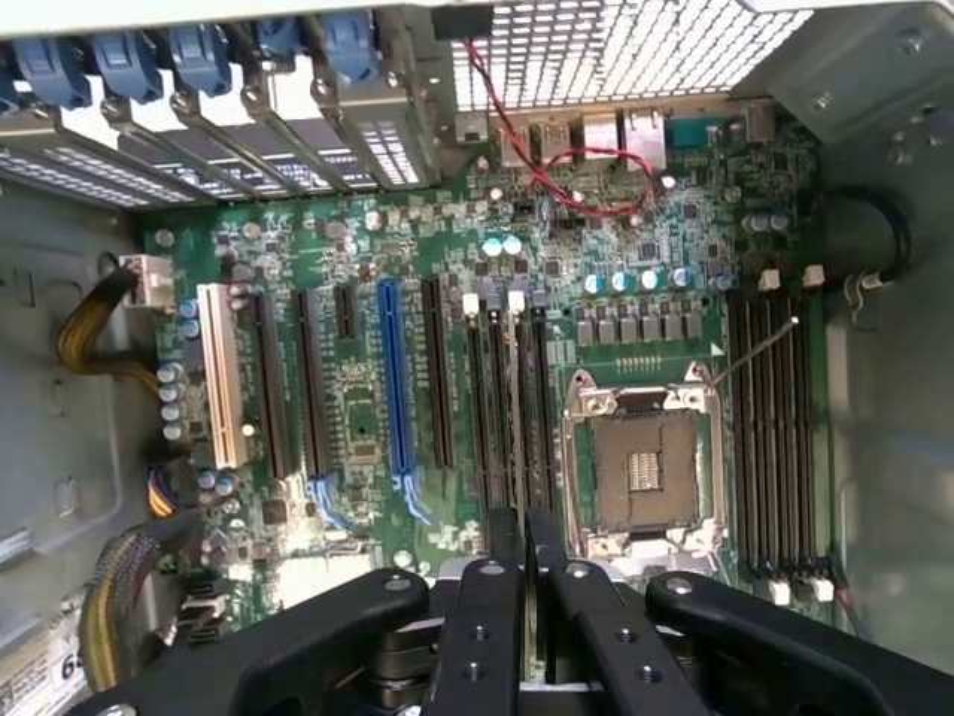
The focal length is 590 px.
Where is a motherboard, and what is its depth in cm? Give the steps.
Position in the image: (392, 366)
Endpoints: (160, 390), (823, 363)
Apparent size = √((823 - 160)² + (390 - 363)²) = 664 px
Actual size ≈ 31.9 cm
Distance = focal length × actual size / apparent size = 590 × 31.9 / 664 = 28.3 cm
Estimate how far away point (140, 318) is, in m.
0.28
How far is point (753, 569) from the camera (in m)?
0.28
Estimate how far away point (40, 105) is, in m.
0.17
